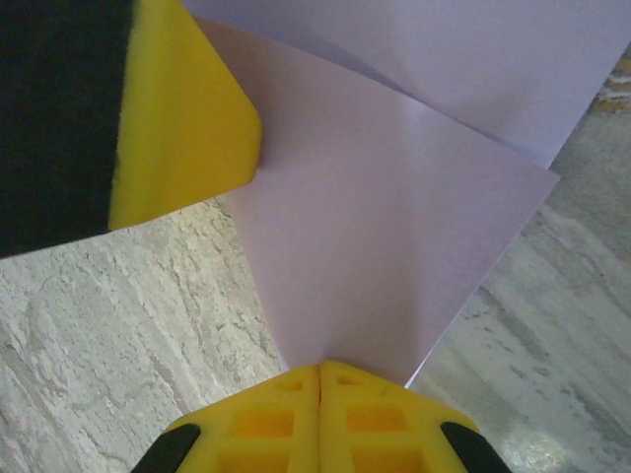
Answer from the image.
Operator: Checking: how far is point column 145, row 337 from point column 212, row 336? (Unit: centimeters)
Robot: About 2.9 centimeters apart.
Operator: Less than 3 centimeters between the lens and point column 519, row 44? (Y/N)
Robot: N
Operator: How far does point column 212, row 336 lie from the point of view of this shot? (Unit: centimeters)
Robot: Around 11.0 centimeters.
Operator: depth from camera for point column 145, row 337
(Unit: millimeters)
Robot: I'd say 124 millimeters.
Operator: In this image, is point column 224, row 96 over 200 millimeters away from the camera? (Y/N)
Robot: N
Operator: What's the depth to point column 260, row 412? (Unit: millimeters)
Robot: About 71 millimeters from the camera.
